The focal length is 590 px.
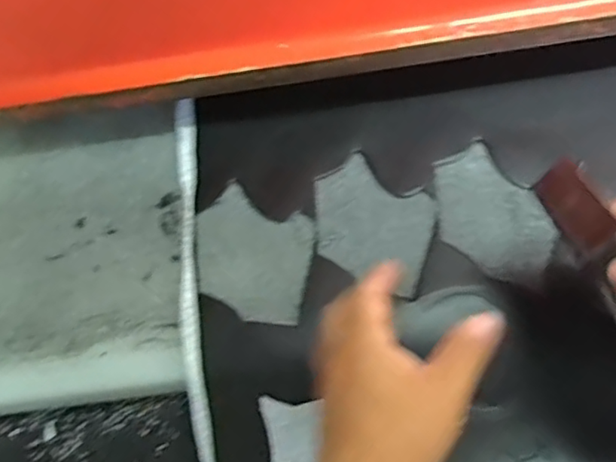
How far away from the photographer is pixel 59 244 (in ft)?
1.701

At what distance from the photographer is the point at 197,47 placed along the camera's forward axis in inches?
19.86

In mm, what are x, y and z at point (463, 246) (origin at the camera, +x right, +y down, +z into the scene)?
(126, 13, 479)

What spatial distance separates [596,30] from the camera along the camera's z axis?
522 mm

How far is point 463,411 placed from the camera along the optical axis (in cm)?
29.0

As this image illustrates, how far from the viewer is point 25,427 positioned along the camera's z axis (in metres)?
0.468

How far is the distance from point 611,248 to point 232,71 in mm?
341

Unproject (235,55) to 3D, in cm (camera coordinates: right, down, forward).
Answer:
(-6.3, -15.3, 51.5)

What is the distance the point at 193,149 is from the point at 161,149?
30 mm

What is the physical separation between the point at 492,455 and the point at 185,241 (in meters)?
0.293

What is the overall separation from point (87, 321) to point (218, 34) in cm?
26.1

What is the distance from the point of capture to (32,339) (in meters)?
0.470

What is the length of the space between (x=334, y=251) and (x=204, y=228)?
0.116 m

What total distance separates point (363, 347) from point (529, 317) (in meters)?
0.190

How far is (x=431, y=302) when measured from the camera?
0.453 meters

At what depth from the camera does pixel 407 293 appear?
459mm

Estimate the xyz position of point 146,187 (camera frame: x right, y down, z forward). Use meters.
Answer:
(-0.147, -0.039, 0.537)

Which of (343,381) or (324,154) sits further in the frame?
(324,154)

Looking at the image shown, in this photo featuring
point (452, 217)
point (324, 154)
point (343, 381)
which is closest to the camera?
point (343, 381)

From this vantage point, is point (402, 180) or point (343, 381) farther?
point (402, 180)

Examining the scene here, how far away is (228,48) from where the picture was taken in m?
0.510

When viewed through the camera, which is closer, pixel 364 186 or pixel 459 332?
pixel 459 332

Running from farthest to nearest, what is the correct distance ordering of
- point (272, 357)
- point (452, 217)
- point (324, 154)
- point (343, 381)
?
1. point (324, 154)
2. point (452, 217)
3. point (272, 357)
4. point (343, 381)
